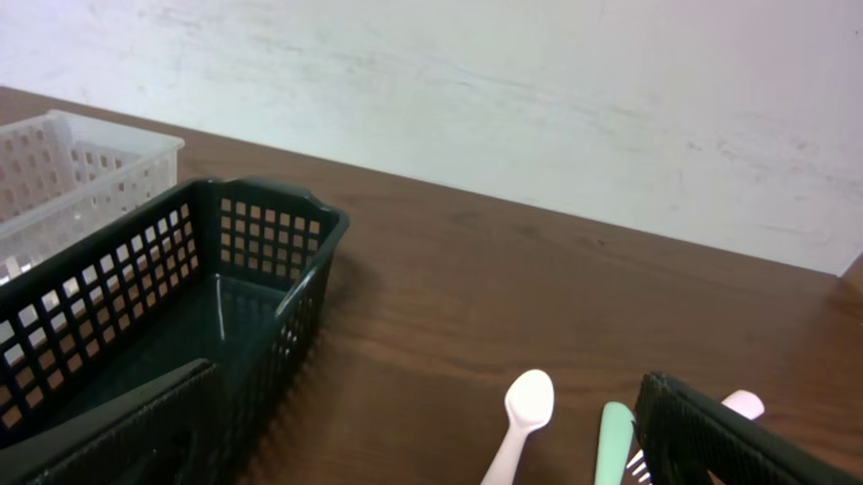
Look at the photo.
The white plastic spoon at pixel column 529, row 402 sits 23.3 cm from the gripper's fingertips.
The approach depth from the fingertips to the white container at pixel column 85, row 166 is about 30.5 cm.
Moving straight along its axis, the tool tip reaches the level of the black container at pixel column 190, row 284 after 22.3 cm.
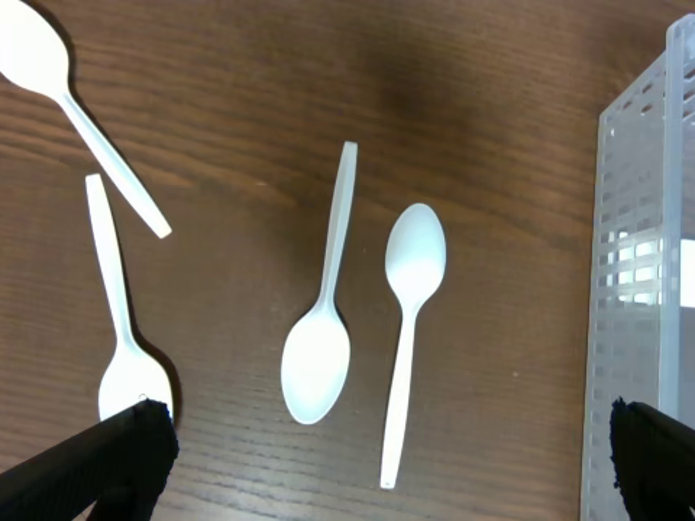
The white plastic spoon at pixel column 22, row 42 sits 32.4 cm from the gripper's fingertips.
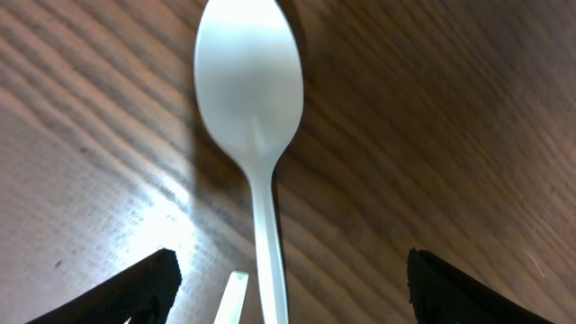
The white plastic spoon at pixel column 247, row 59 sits 7.4 cm from the gripper's fingertips.
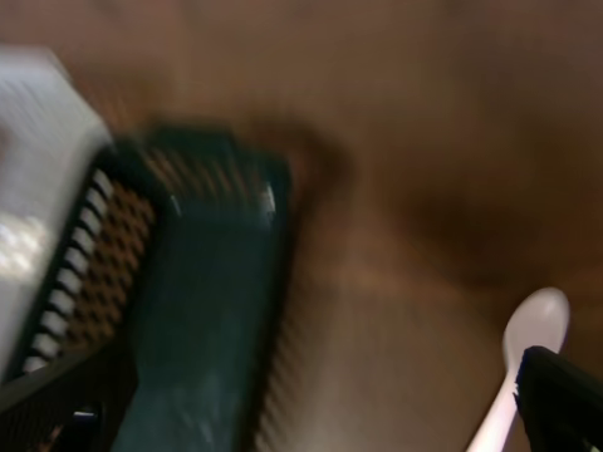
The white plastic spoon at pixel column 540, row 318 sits 21.2 cm from the gripper's fingertips.
